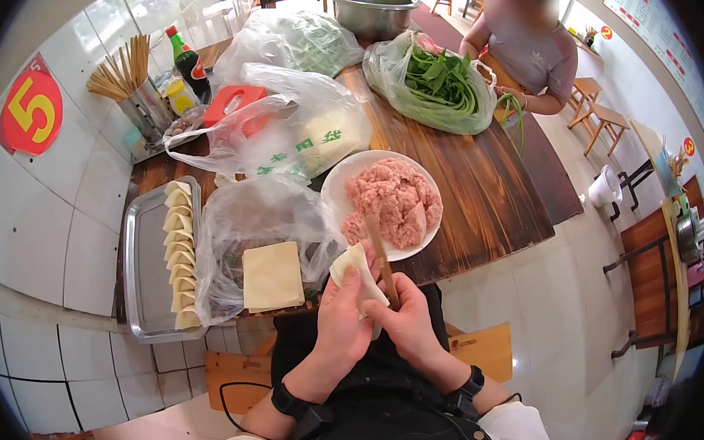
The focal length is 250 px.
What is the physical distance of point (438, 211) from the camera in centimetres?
38.2

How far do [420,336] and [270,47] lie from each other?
60.4 centimetres

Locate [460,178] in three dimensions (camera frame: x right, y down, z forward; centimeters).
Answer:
(21.6, -8.2, 45.9)

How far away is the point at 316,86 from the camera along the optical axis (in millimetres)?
277

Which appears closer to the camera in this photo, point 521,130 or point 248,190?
point 248,190

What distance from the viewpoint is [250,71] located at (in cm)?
20.2

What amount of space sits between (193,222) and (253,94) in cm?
28.8

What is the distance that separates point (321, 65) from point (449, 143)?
36.0 cm

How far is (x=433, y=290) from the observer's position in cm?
71.0

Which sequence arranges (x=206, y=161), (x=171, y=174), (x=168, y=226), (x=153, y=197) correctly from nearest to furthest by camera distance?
(x=206, y=161), (x=168, y=226), (x=153, y=197), (x=171, y=174)

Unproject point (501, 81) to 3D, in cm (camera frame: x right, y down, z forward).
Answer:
(60.1, -54.6, 75.4)

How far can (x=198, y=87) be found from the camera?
1.827 ft

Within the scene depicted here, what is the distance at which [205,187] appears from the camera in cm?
44.4

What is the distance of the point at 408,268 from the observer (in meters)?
0.393

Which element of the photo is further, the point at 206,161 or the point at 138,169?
the point at 138,169

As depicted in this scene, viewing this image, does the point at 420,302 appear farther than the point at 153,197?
No

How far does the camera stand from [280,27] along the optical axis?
0.559 metres

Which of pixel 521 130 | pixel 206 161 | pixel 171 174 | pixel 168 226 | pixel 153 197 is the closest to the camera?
pixel 206 161

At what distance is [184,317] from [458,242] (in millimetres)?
478

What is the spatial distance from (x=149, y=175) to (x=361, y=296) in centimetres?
57.0

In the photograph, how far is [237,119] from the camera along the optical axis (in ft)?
1.286

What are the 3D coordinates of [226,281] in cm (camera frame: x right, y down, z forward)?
(-20.5, 10.2, 36.6)

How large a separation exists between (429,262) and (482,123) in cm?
35.1
